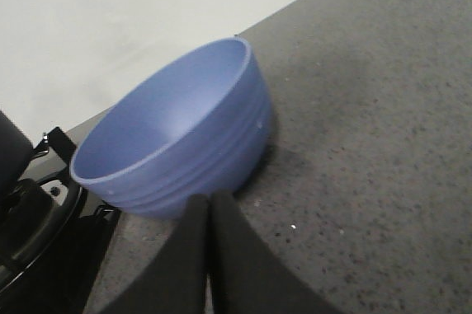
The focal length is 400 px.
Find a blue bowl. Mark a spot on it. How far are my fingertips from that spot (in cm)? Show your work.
Where the fingertips would meet: pixel (213, 222), depth ≈ 11.7 cm
Blue bowl: pixel (150, 161), depth ≈ 21.0 cm
Ahead = object depth - fingertip depth = 21.0 - 11.7 = 9.3 cm
Right of the fingertips ≈ -3.2 cm
Down from the fingertips ≈ -0.6 cm
Distance = sqrt(ahead^2 + right^2 + down^2) = sqrt(9.3^2 + (-3.2)^2 + (-0.6)^2) = 9.9 cm
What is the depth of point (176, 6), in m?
0.56
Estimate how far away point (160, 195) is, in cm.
22.7
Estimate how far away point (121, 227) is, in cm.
32.6
